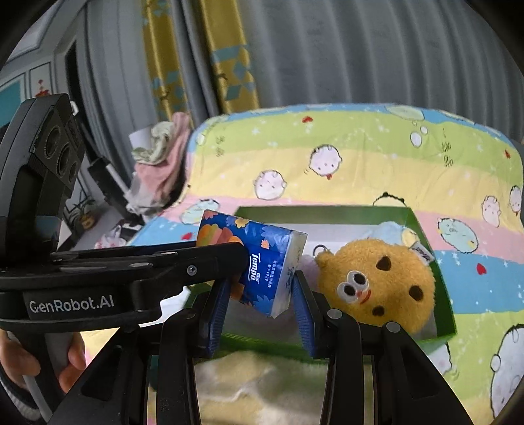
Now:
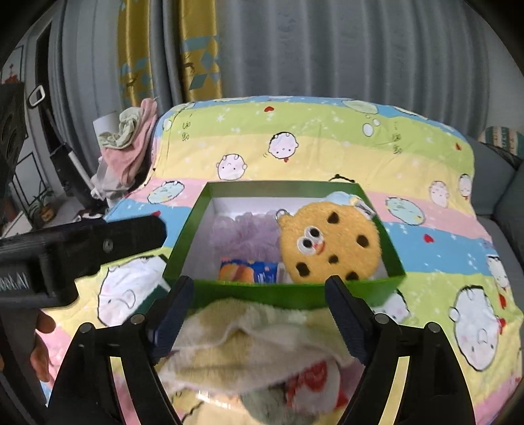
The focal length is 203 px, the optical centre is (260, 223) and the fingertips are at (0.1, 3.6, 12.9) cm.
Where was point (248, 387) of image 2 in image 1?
out of view
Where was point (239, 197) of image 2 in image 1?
[276, 223]
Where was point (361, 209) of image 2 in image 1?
[418, 253]
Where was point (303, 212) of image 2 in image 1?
[347, 252]
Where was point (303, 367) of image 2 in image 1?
out of view
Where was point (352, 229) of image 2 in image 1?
[406, 278]
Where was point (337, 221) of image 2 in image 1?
[388, 268]
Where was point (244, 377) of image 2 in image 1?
out of view
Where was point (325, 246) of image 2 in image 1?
[371, 295]
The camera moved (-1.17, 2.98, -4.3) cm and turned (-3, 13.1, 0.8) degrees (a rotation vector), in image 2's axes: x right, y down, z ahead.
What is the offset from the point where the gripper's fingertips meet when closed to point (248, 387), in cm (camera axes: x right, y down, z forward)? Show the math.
Match in image 1: out of view, so can't triangulate
Depth ≈ 11.4 cm
Right of the camera ≈ -0.9 cm
Down from the camera ≈ 12.2 cm
From the fingertips = (right, down, depth) - fingertips = (-0.9, 12.2, 11.4) - (0.1, 3.6, 12.9) = (-1.0, 8.6, -1.5) cm
Between the fingers? no
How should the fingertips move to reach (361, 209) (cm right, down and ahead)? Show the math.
Match in image 1: (418, 253)
Lens distortion: too large to triangulate
Depth ≈ 19.9 cm
Right of the camera ≈ 10.9 cm
Down from the camera ≈ -1.5 cm
From the fingertips = (right, down, depth) - fingertips = (10.9, -1.5, 19.9) - (0.1, 3.6, 12.9) = (10.8, -5.1, 7.0) cm
Between the fingers? no
